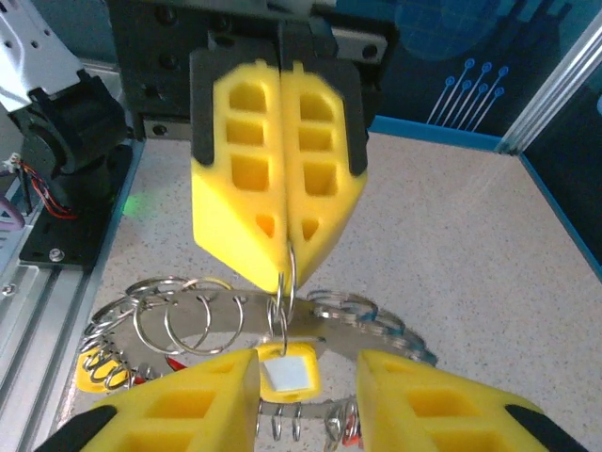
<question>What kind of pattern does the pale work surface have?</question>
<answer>Fine dark speckles</answer>
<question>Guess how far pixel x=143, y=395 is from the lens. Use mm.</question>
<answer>67 mm</answer>
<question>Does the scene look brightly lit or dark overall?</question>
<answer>Bright</answer>
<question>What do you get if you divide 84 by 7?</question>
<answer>Dividing 84 by 7 gives 12.</answer>
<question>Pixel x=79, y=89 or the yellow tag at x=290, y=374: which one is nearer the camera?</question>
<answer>The yellow tag at x=290, y=374</answer>
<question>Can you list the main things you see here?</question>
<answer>Yellow gripper fingers, metal coil springs, a curved metal piece, a speckled surface, and wires</answer>
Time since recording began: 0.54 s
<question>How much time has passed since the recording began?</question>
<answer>0.54 s</answer>
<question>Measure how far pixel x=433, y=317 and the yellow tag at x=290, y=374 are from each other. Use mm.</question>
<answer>385 mm</answer>
